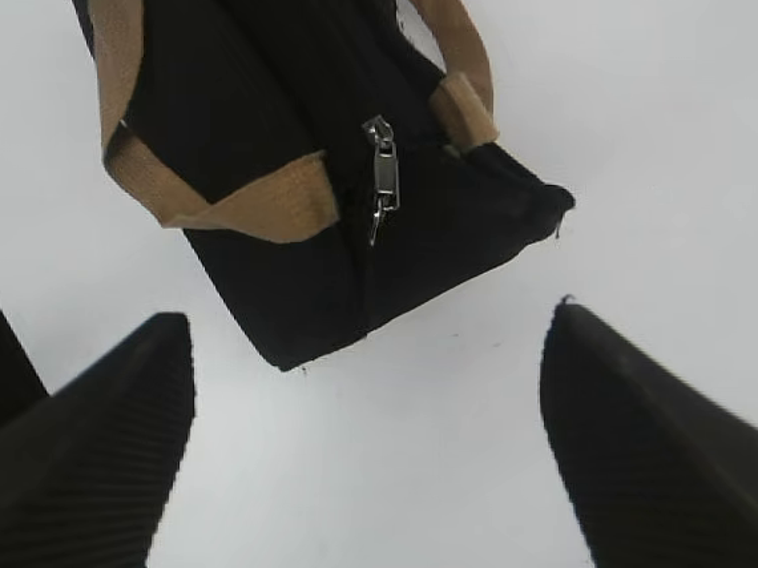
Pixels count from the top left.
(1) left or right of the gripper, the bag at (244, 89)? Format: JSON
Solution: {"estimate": "left"}
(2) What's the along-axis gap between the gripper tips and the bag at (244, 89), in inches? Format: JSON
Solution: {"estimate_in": 6}
